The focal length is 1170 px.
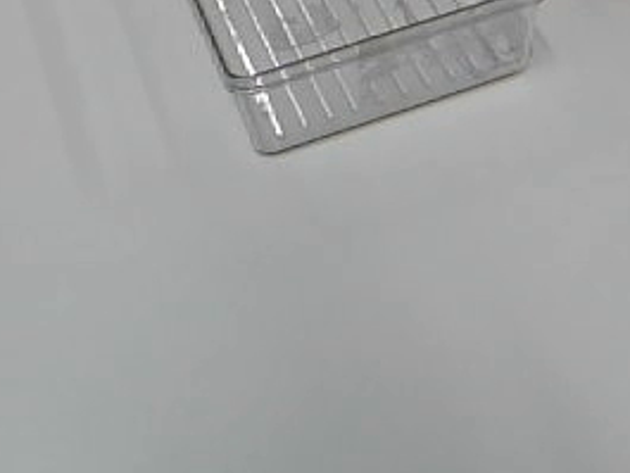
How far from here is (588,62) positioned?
48.5cm

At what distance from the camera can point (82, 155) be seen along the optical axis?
18.97 inches

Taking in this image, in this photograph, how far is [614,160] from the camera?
45.2 cm

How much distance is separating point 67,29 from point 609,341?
0.910 ft

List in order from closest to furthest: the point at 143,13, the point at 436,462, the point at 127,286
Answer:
the point at 436,462 < the point at 127,286 < the point at 143,13

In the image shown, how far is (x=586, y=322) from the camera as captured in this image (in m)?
0.409

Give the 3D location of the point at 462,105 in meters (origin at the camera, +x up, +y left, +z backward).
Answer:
(0.054, -0.061, -0.478)

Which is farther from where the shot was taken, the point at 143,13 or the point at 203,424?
the point at 143,13

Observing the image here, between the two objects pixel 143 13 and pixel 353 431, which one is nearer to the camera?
pixel 353 431

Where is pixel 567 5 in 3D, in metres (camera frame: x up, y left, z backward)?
(0.102, -0.111, -0.507)

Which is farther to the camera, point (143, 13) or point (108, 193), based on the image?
point (143, 13)

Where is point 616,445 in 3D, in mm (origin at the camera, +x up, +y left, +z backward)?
(-68, -98, -380)

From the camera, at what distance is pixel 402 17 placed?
51.2 cm

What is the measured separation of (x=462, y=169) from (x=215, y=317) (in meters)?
0.112

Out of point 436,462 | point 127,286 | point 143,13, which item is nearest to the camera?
point 436,462

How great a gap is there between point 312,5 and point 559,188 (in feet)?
0.490

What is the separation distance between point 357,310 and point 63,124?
0.513ft

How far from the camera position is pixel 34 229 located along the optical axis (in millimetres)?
461

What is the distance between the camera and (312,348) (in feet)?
1.363

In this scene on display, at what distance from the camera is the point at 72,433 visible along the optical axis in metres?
0.407

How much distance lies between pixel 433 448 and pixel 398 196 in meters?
0.107

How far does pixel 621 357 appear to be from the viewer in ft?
1.311

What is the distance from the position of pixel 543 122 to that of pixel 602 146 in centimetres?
2.6
